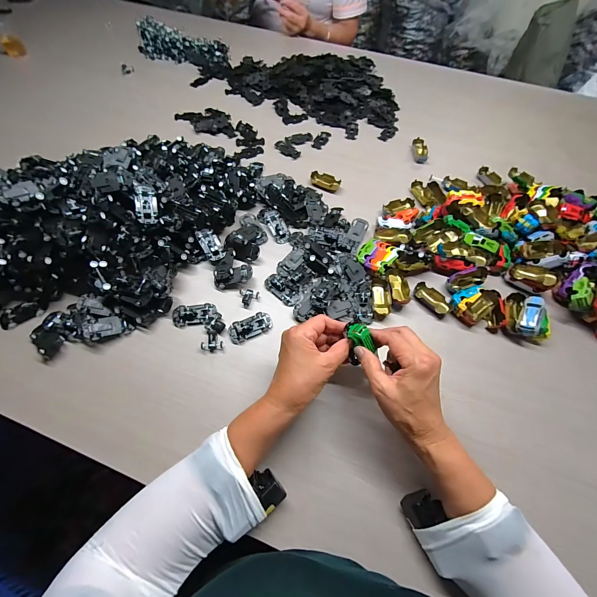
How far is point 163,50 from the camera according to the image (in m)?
0.845

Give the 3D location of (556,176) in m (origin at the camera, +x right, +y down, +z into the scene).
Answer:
(0.595, -0.279, 0.656)

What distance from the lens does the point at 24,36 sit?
2.878ft

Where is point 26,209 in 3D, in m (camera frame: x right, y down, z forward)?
(-0.377, -0.123, 0.398)

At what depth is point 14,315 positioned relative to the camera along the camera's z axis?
1.475 feet

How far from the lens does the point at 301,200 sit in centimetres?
55.4

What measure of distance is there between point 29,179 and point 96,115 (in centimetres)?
45.8

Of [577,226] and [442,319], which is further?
[577,226]

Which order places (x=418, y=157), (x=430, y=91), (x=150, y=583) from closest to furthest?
(x=150, y=583) → (x=418, y=157) → (x=430, y=91)

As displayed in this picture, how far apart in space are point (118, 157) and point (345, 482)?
61.2 cm

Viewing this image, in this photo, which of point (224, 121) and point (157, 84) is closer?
point (224, 121)

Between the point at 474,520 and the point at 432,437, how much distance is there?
0.079 meters

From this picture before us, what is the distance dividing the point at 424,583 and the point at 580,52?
2.568 meters

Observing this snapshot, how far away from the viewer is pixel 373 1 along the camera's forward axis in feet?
5.619

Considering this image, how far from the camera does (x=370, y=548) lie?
312 mm

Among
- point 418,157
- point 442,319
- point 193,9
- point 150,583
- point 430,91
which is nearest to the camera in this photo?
point 150,583

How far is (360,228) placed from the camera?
52.9cm

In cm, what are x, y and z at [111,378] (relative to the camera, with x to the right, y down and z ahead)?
(-27.2, 11.7, 41.3)

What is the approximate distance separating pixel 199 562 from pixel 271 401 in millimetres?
172

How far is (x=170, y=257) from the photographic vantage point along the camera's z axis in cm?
44.7

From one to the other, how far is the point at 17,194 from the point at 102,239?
0.422ft

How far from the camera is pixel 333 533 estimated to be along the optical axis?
1.050 ft

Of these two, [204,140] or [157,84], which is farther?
[157,84]
